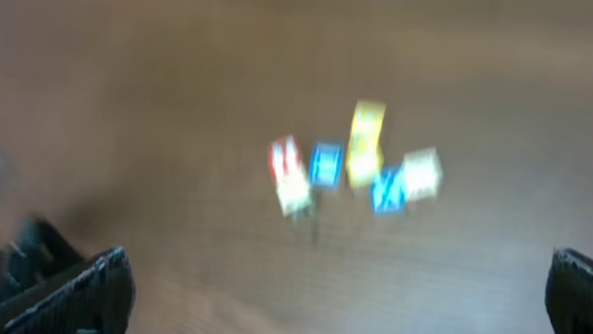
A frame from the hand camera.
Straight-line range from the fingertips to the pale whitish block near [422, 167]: 32.7 centimetres.
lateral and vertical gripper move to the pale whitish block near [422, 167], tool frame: Right: 8.0 centimetres and down: 14.5 centimetres.
